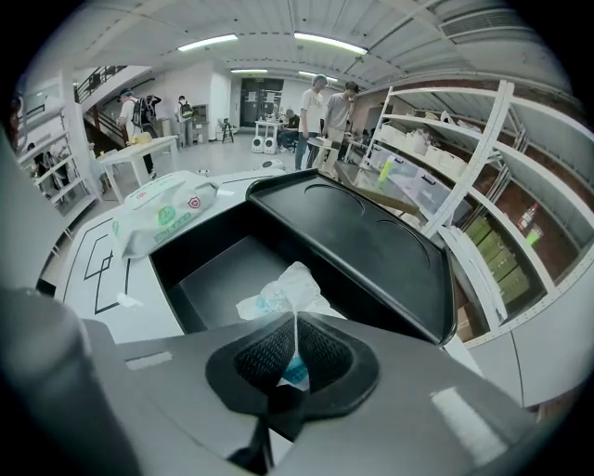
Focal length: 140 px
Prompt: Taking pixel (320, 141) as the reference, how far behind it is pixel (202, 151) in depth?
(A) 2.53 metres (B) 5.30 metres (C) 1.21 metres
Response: C

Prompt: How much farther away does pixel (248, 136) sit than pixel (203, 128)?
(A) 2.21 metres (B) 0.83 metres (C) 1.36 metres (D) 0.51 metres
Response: C

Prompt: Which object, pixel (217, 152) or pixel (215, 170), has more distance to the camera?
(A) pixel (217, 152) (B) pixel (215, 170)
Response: A

